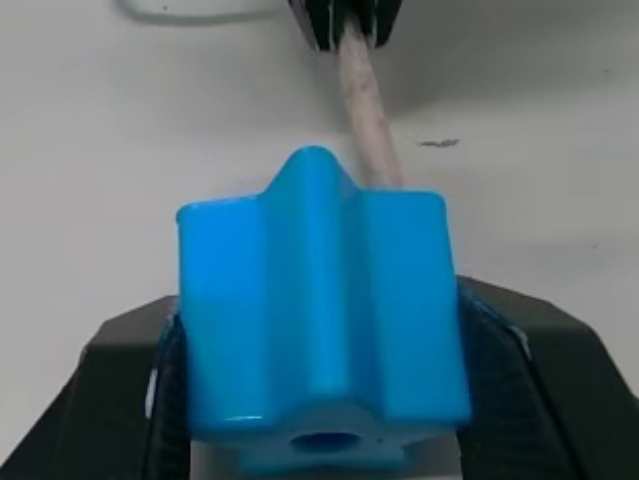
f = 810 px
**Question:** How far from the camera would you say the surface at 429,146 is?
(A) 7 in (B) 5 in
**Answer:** (B)

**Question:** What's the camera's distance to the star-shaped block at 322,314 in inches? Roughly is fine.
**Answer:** 3 in

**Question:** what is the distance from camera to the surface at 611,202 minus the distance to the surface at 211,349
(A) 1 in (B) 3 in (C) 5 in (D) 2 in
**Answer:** (A)

